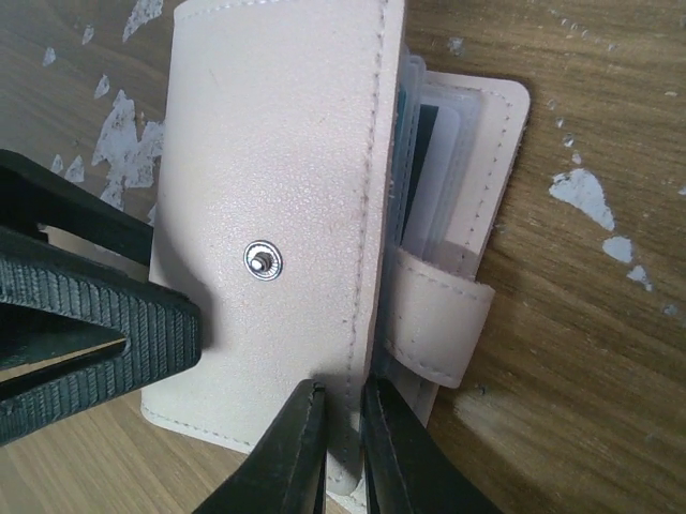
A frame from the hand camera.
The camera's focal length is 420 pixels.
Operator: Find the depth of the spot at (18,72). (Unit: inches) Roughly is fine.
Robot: 8 in
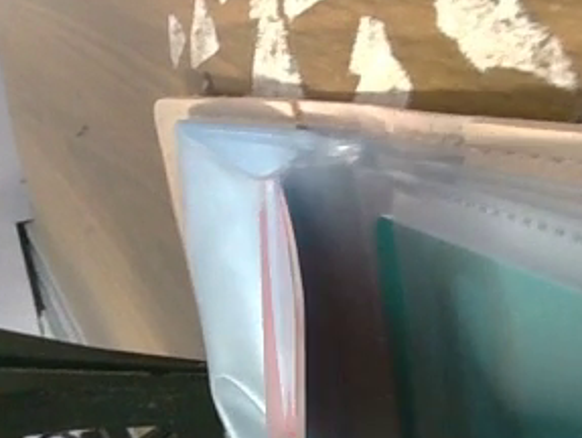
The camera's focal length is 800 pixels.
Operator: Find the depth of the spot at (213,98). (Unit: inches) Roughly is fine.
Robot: 6 in
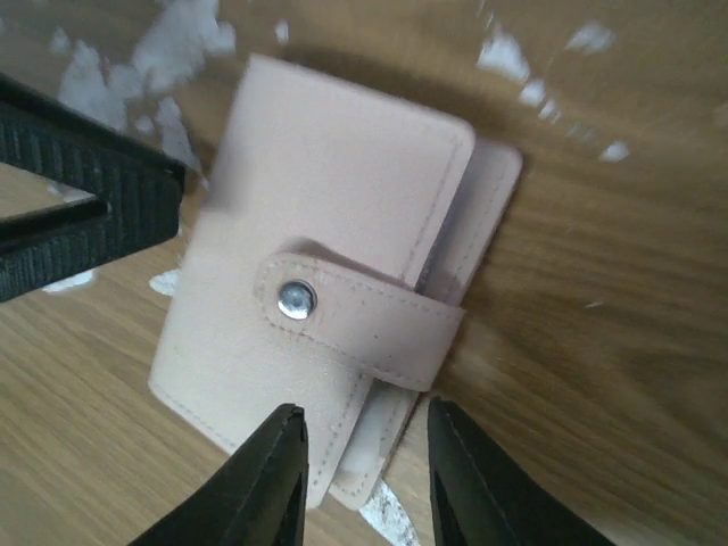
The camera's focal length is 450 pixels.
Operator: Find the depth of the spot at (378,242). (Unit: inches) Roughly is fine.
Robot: 4 in
